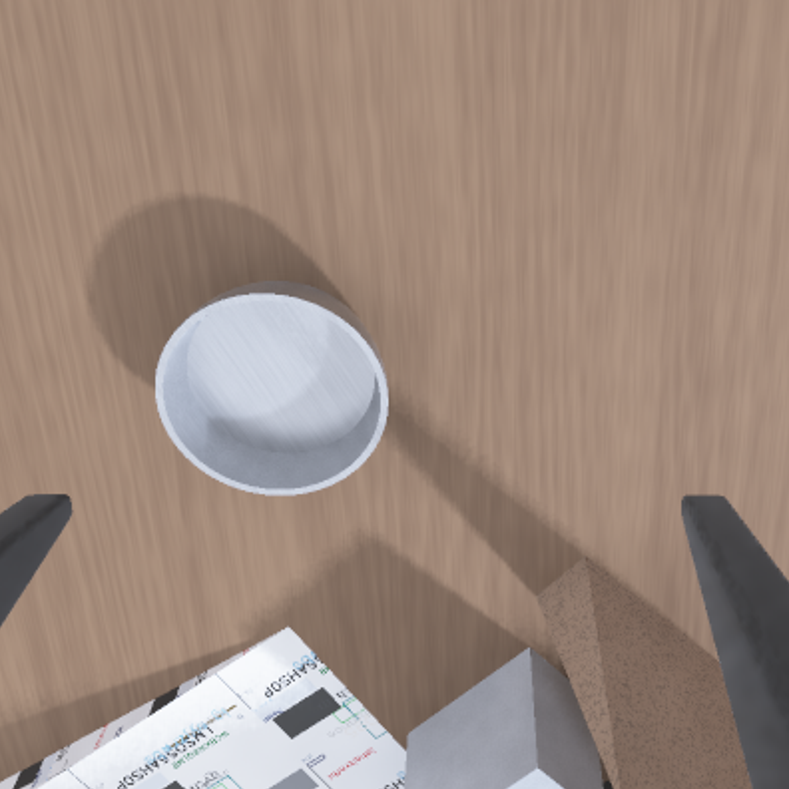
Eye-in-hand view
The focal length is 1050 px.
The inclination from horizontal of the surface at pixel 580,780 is 90°.
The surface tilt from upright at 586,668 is 0°.
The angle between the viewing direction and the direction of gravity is 30°.
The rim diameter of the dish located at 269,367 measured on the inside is 0.064 m.
